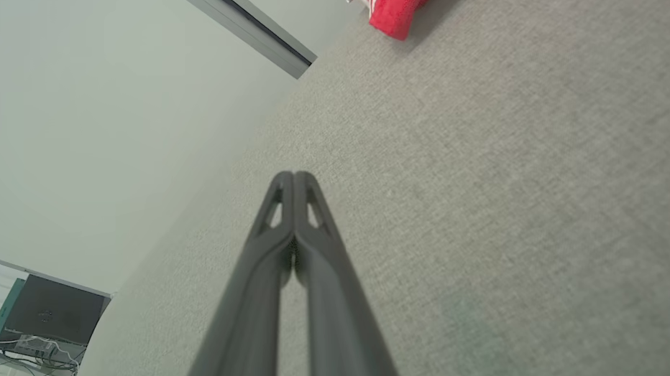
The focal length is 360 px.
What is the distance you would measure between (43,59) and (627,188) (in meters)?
0.84

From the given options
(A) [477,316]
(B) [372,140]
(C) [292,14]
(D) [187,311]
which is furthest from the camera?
(C) [292,14]

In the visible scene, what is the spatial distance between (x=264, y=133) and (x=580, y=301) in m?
0.32

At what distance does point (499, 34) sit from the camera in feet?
0.65

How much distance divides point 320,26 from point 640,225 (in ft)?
2.08

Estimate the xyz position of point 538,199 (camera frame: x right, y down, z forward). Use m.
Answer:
(0.081, 0.004, 0.148)

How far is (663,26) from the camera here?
5.52 inches

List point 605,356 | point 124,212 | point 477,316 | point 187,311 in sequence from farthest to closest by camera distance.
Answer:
1. point 124,212
2. point 187,311
3. point 477,316
4. point 605,356

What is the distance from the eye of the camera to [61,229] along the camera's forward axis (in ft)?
2.96

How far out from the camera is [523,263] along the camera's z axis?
0.470 ft

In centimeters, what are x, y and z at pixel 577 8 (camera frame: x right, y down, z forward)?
(11.5, -8.6, 17.0)

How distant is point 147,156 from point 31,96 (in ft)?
0.84

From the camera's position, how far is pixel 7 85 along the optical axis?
2.009ft

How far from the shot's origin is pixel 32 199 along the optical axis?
812mm

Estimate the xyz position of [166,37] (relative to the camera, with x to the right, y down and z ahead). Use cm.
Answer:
(-31.6, -28.3, 61.0)

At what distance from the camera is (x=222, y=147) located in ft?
2.60

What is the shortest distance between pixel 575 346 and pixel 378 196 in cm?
11.0

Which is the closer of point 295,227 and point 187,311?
point 295,227

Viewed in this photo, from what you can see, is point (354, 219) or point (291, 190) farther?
point (354, 219)

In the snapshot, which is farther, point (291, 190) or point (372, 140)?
point (372, 140)

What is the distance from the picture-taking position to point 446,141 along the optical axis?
0.19 metres

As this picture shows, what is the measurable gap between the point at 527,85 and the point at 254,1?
1.865ft

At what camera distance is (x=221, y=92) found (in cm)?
70.4
